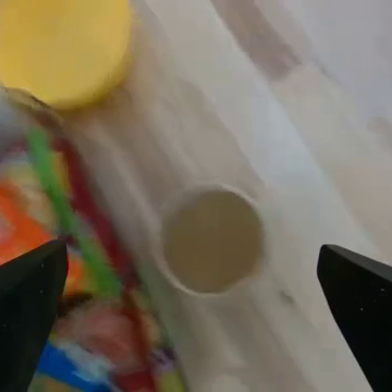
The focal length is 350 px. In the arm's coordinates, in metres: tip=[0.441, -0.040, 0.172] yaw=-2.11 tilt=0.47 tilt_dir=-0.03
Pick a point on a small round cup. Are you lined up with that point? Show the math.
Small round cup: at (213, 240)
Where the gripper would land: (219, 241)
Error right in the picture ≈ -0.003 m
Error up in the picture ≈ 0.001 m
Picture right, in the arm's axes = (cos(yaw), sin(yaw)) = (cos(-2.11), sin(-2.11)) = (-0.513, -0.858)
Picture up, in the arm's axes = (-sin(yaw), cos(yaw)) = (0.858, -0.513)
Move = error right * picture right + error up * picture up = -0.003 * (-0.513, -0.858) + 0.001 * (0.858, -0.513) = (0.002, 0.002) m
Target = tip + move = (0.441, -0.040) + (0.002, 0.002) = (0.443, -0.038) m
Length of the move = sqrt(0.002^2 + 0.002^2) = 0.003 m
Lined up (within 0.02 m)? 0.003 < 0.02, so yes
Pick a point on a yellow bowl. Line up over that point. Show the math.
Yellow bowl: at (59, 44)
Where the gripper would land: (219, 241)
Error right in the picture ≈ -0.129 m
Error up in the picture ≈ 0.147 m
Picture right, in the arm's axes = (cos(yaw), sin(yaw)) = (cos(-2.11), sin(-2.11)) = (-0.513, -0.858)
Picture up, in the arm's axes = (-sin(yaw), cos(yaw)) = (0.858, -0.513)
Move = error right * picture right + error up * picture up = -0.129 * (-0.513, -0.858) + 0.147 * (0.858, -0.513) = (0.192, 0.035) m
Target = tip + move = (0.441, -0.040) + (0.192, 0.035) = (0.633, -0.005) m
Length of the move = sqrt(0.192^2 + 0.035^2) = 0.195 m
Lined up before moving (within 0.02 m)? 0.195 >= 0.02, so no
